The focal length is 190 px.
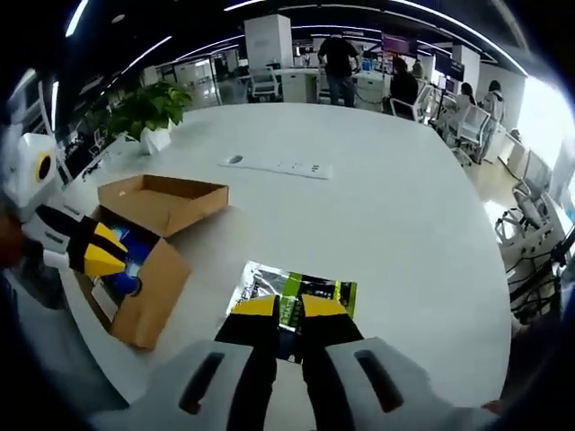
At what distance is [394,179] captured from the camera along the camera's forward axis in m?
0.38

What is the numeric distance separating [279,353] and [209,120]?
950 mm

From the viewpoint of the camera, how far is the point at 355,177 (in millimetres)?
391

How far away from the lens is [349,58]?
5.801 ft

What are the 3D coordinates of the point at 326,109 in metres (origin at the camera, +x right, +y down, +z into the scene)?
(0.178, -0.474, 0.766)

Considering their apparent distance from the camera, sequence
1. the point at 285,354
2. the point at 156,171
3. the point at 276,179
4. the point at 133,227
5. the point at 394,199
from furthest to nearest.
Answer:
the point at 156,171 → the point at 276,179 → the point at 394,199 → the point at 133,227 → the point at 285,354

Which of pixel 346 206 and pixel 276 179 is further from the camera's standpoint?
pixel 276 179

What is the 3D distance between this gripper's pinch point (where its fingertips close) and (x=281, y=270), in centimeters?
13.3

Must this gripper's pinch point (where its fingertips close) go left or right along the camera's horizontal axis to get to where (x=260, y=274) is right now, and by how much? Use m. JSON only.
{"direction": "left", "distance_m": 0.050}

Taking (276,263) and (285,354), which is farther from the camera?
(276,263)

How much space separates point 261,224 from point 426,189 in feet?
1.22

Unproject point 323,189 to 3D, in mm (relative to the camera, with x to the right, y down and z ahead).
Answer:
(72, -44, 370)

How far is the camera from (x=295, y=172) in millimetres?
415

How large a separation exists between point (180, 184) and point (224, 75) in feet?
19.80

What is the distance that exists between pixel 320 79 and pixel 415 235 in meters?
3.09

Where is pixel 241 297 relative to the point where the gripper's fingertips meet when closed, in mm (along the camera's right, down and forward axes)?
(-74, 60, 103)

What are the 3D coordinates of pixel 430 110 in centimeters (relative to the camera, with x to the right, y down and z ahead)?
(256.6, -181.8, 230.1)

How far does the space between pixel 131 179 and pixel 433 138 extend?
1.04 meters

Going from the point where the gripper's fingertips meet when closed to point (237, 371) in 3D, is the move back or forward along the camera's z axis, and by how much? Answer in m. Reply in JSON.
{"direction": "back", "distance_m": 0.086}

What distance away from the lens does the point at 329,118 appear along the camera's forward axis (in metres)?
0.67

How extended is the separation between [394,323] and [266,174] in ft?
1.24

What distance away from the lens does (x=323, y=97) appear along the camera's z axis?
258.7 cm

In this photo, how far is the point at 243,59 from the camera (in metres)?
4.07

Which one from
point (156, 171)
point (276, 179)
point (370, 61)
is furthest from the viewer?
point (370, 61)

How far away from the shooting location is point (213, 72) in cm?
439.7

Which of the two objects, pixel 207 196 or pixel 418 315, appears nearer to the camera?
pixel 418 315

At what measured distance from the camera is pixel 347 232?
295mm
